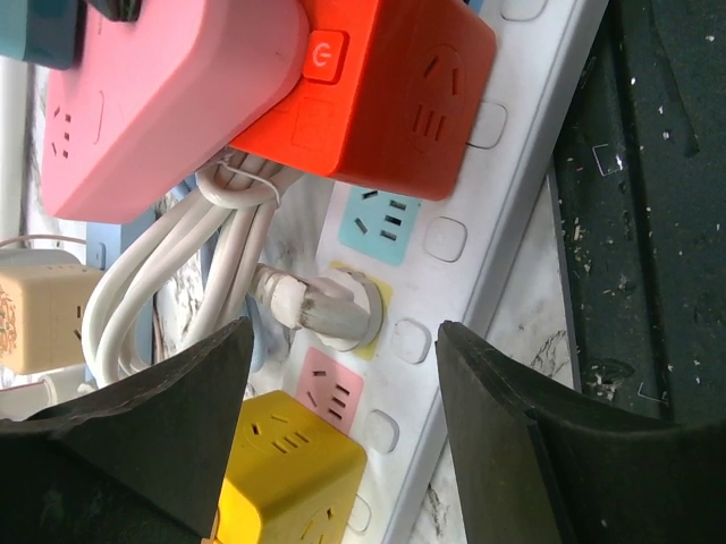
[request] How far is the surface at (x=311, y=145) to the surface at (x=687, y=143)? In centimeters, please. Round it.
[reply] It comes to 13 cm.
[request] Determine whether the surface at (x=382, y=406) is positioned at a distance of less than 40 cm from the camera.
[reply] yes
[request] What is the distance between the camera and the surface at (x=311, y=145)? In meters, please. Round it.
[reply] 0.11 m or so.
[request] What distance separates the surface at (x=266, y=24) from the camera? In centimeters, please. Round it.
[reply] It's about 10 cm away.
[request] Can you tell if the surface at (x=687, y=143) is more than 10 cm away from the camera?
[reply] yes
